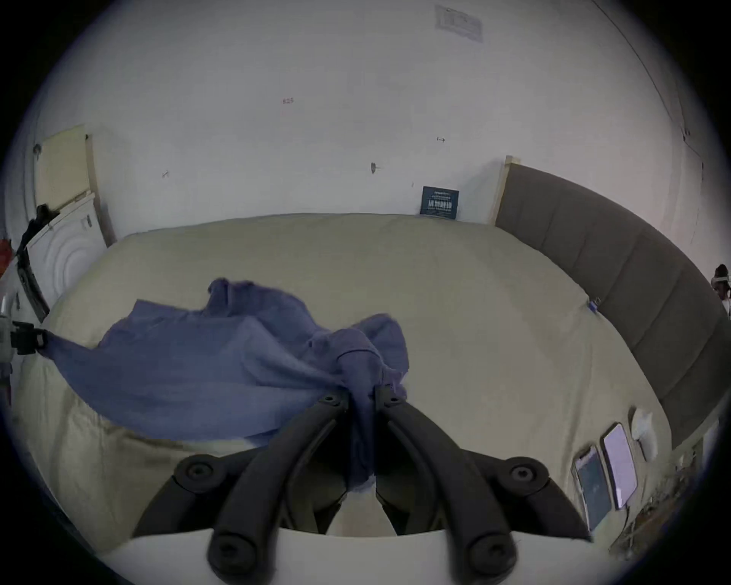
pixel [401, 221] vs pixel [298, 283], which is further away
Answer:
Pixel [401, 221].
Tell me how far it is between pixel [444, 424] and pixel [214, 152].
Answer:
About 112.7cm.
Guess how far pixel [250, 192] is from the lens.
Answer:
About 77.6cm.
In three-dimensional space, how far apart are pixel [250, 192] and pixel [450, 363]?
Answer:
About 94.8cm.
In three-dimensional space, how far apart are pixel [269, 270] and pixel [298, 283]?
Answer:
About 8.9cm.
